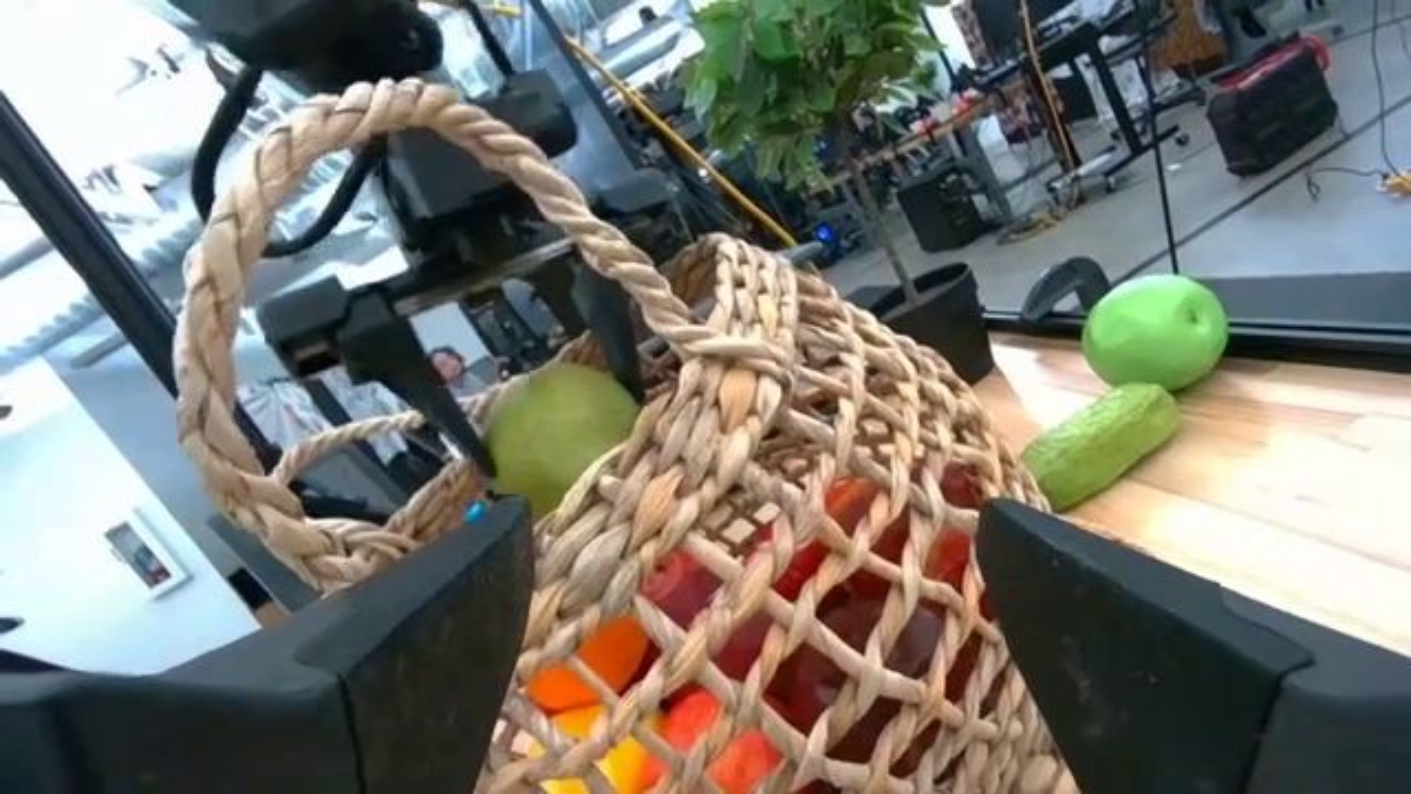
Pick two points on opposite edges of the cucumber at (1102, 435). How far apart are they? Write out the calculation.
Real size ≈ 4.6 cm
Edges: (1085, 408), (1126, 474)
Size in the image = √((1126 − 1085)² + (474 − 408)²) = 78 px
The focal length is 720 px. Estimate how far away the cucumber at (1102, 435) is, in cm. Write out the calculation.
Depth = focal length × real size ÷ size in the image = 720 × 4.6 ÷ 78 = 42.5 cm
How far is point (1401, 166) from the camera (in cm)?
281.8
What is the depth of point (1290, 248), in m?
2.70
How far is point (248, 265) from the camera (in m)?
0.14
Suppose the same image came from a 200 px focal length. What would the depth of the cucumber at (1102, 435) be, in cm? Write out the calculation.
Depth = focal length × real size ÷ size in the image = 200 × 4.6 ÷ 78 = 11.8 cm
